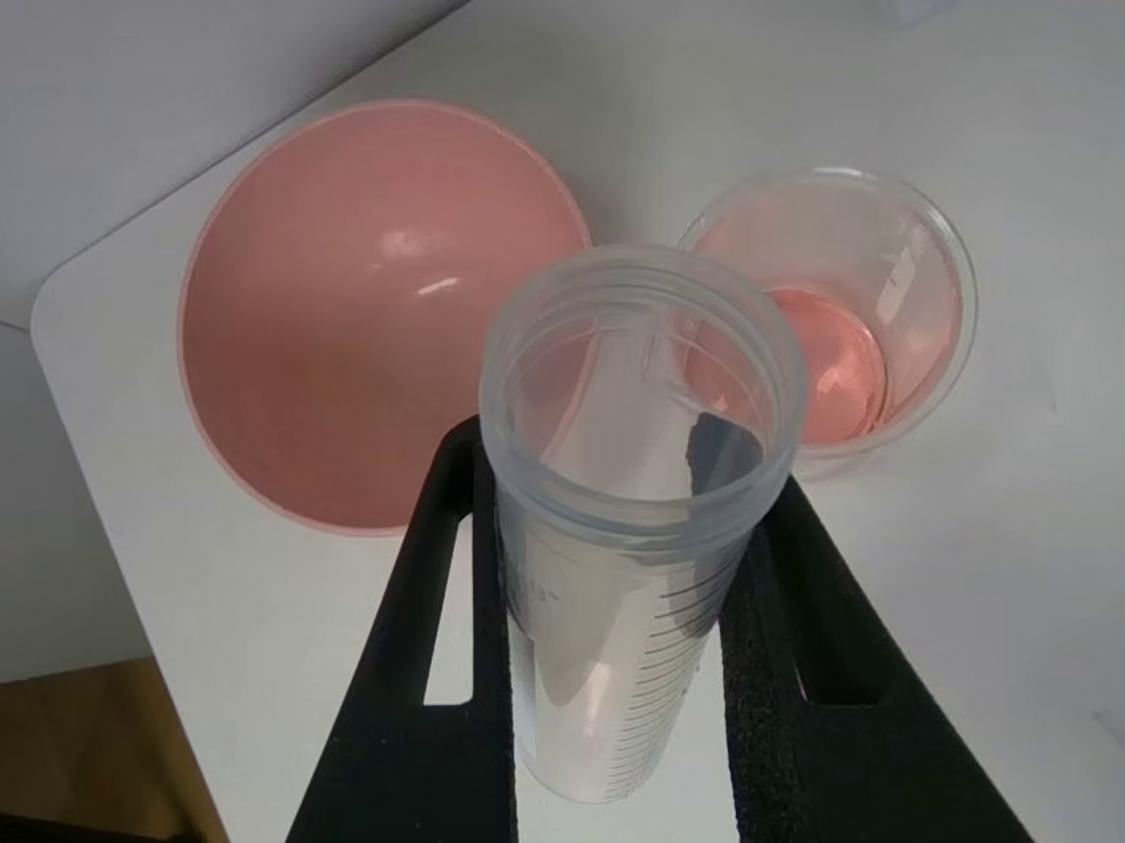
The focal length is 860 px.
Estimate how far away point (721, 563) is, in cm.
9.9
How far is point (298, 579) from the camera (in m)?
0.368
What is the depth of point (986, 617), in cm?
30.8
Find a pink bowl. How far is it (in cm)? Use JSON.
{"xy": [399, 214], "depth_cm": 33.7}
